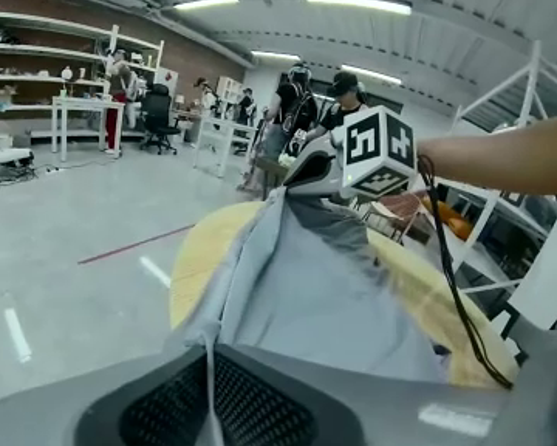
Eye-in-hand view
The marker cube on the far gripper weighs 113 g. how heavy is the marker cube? 113 g
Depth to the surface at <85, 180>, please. 177.6 cm.
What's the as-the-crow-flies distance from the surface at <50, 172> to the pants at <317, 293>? That's roughly 275.2 cm.
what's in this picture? A gripper is holding the edge of a grey cloth over a pale yellow surface, with another gripper carrying a marker cube on the far side and people working in the background.
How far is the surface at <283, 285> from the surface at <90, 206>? I'd say 189.0 cm.
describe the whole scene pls Wrist view in a bright workshop, with grey fabric pinched in the near gripper's jaws and spread over a light yellow rounded surface. An arm reaches in from the right by a second grey gripper that has a black and white marker cube on it. Behind that are several people, white tables, shelving, a black office chair and a shiny grey floor with a red line.
